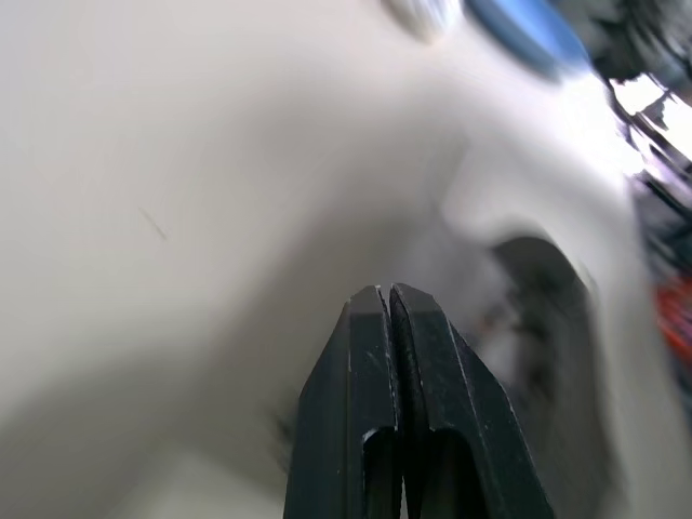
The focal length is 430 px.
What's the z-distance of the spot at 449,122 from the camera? Approx. 28.1 cm.
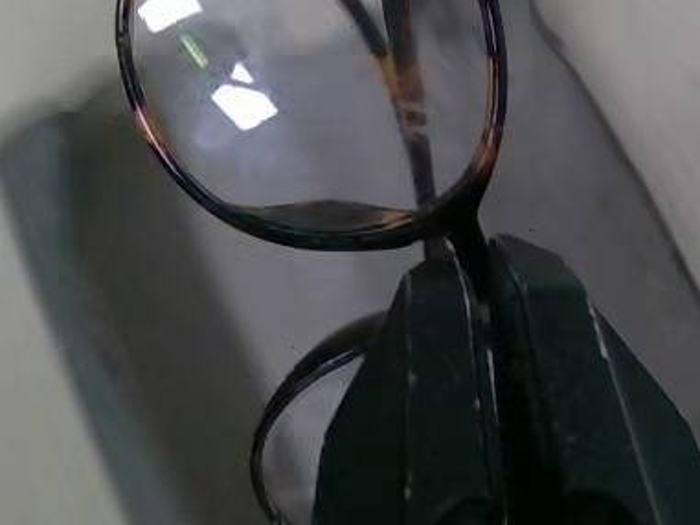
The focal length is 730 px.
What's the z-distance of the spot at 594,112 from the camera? Approx. 17.1 cm.
